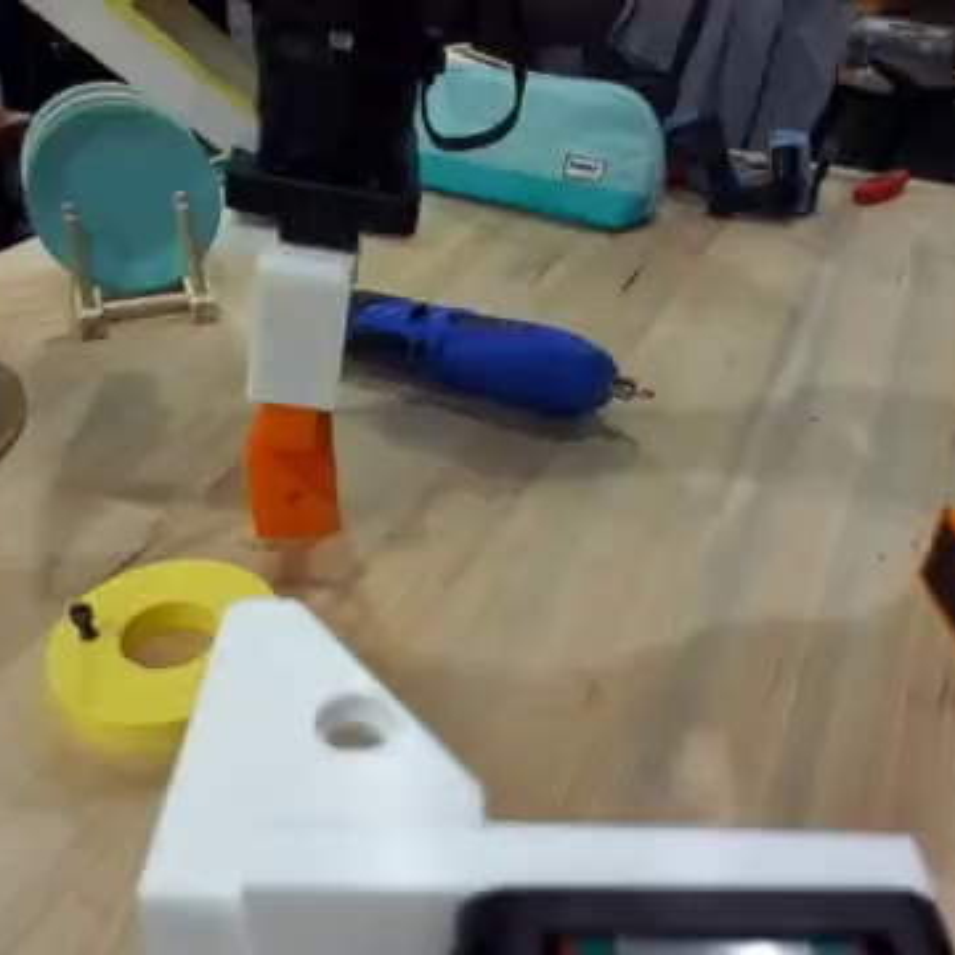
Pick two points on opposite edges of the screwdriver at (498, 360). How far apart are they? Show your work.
Physical size ≈ 4.5 cm
Edge pixels: (491, 400), (507, 319)
Size in pixels = √((507 - 491)² + (400 - 319)²) = 83 px
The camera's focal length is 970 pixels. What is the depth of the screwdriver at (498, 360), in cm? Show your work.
Depth = focal length · physical size / size in pixels = 970 · 4.5 / 83 = 52.6 cm
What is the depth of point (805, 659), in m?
0.39
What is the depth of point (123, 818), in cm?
32.4
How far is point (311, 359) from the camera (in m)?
0.36
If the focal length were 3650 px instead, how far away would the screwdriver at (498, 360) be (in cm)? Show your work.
Depth = focal length · physical size / size in pixels = 3650 · 4.5 / 83 = 197.9 cm
